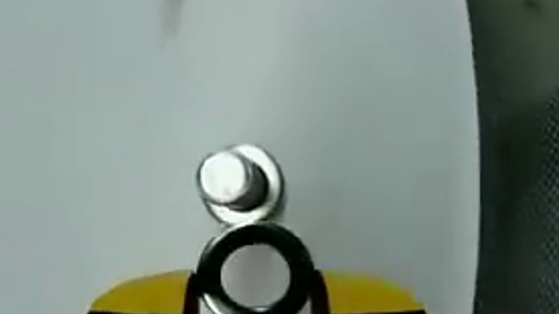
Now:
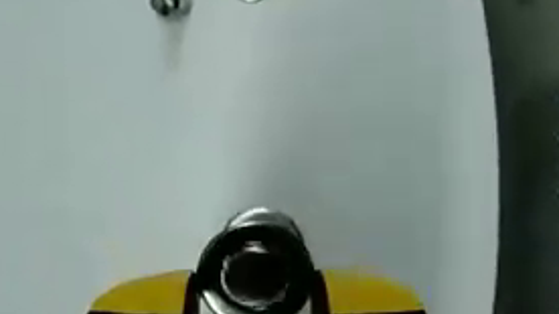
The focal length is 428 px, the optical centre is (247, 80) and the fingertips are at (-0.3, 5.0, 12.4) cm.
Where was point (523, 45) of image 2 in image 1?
[503, 35]
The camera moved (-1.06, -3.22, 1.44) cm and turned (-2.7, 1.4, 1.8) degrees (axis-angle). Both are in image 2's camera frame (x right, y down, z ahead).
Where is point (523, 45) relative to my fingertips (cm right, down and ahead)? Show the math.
Same point in image 1: (503, 35)
Lens distortion: too large to triangulate
Depth: about 20.5 cm
Right of the camera: about 15.6 cm
Down from the camera: about -2.0 cm
From the fingertips = (right, down, depth) - fingertips = (15.6, -2.0, 20.5) - (-0.3, 5.0, 12.4) = (15.9, -7.0, 8.1) cm
Would the fingertips close on that exact spot? no
